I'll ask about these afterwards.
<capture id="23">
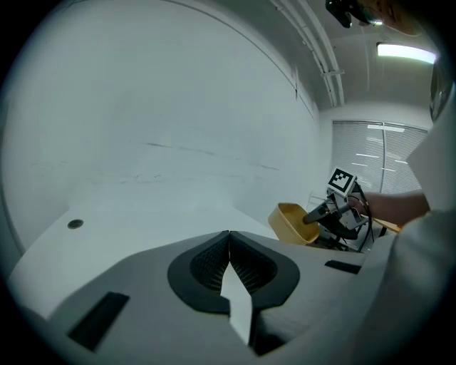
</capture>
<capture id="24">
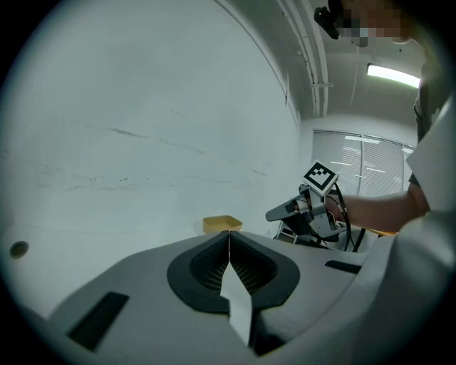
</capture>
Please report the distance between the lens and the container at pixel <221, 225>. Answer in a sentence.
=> The range from the camera to the container at pixel <221, 225> is 0.505 m.
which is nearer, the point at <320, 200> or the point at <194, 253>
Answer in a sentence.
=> From the camera's viewpoint, the closer of the point at <320, 200> and the point at <194, 253> is the point at <194, 253>.
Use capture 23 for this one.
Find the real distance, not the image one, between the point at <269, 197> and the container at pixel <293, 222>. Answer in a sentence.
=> The distance of the point at <269, 197> from the container at pixel <293, 222> is about 0.718 m.
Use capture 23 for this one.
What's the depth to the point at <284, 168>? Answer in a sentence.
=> Relative to the camera, the point at <284, 168> sits at a depth of 1.068 m.
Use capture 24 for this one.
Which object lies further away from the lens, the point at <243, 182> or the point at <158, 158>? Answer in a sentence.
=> Of the point at <243, 182> and the point at <158, 158>, the one with the larger depth is the point at <243, 182>.
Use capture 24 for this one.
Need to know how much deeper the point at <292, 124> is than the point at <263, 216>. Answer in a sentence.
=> Subtracting the depth of the point at <263, 216> from that of the point at <292, 124> gives 0.365 m.
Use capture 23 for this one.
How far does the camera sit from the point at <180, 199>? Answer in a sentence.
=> From the lens, the point at <180, 199> is about 0.505 m away.
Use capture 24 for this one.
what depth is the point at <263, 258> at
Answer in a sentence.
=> From the lens, the point at <263, 258> is about 0.065 m away.
